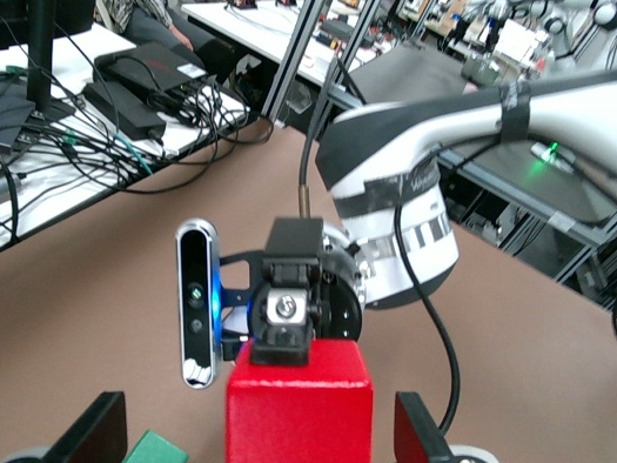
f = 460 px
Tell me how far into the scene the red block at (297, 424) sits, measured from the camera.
180 mm
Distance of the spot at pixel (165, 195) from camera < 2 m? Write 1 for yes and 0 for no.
1
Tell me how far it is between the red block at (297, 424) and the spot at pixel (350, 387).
26 mm
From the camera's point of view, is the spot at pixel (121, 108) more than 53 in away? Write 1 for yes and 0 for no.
0
